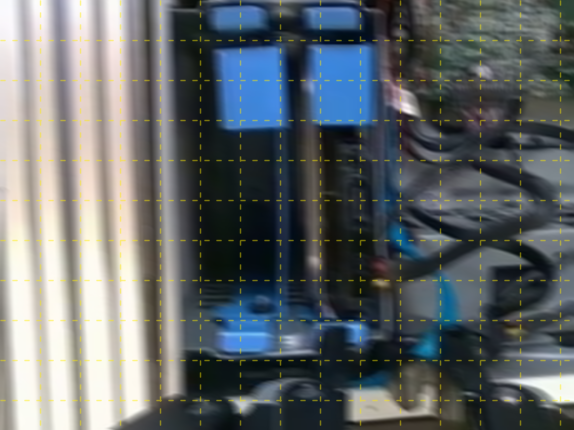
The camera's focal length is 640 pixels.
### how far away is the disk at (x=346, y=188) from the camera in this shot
~217mm

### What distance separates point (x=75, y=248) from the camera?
~361mm

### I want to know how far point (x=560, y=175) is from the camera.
~365mm

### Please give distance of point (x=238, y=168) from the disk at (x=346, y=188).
~138mm

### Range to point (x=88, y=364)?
~369mm

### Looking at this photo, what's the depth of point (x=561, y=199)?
~366mm

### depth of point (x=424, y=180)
~244mm

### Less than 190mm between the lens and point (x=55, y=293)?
no

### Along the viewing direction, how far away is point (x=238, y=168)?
~346mm

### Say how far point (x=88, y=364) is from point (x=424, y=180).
~224mm

